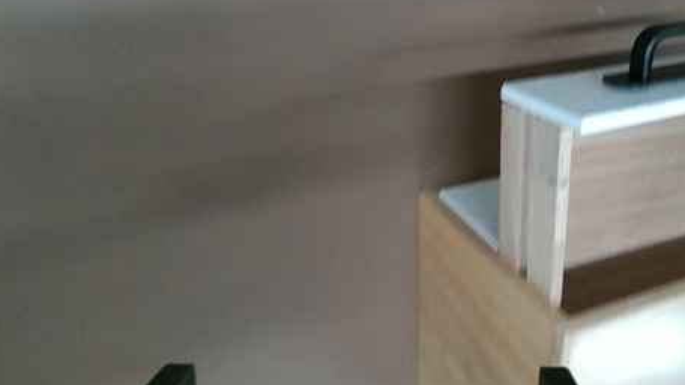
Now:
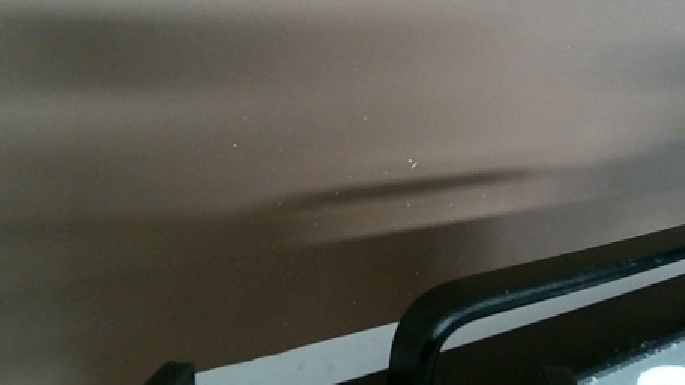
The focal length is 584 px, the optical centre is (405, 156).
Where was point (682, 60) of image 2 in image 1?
out of view
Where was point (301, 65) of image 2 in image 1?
out of view
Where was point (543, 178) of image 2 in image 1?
out of view
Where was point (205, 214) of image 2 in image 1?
[498, 24]
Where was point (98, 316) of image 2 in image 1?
[447, 83]
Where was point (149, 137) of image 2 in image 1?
out of view
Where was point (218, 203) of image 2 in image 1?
[504, 18]
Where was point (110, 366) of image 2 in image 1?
[451, 113]
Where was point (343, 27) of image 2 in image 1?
out of view
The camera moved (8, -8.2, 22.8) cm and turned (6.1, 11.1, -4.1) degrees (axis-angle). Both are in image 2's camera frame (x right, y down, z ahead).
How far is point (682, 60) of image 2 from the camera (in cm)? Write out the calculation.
Same point in image 1: out of view, so can't triangulate
Depth ≈ 43.2 cm
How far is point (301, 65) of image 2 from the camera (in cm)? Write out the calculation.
Same point in image 1: out of view, so can't triangulate
Depth ≈ 26.8 cm
